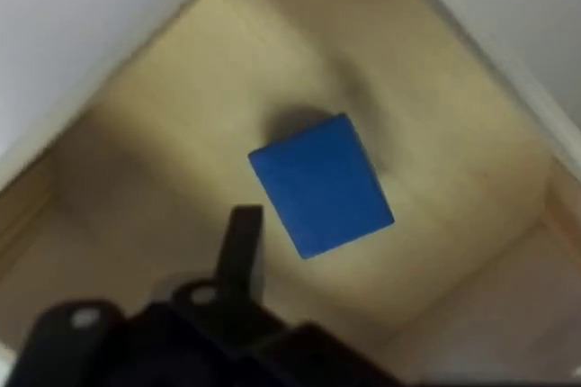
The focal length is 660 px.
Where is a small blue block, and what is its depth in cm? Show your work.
Position in the image: (315, 171)
Edge pixels: (297, 133), (344, 243)
Apparent size = √((344 − 297)² + (243 − 133)²) = 120 px
Actual size ≈ 3.4 cm
Depth = focal length × actual size ÷ apparent size = 660 × 3.4 ÷ 120 = 18.7 cm
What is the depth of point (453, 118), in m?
0.200
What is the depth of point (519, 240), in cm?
21.3
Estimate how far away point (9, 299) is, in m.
0.164
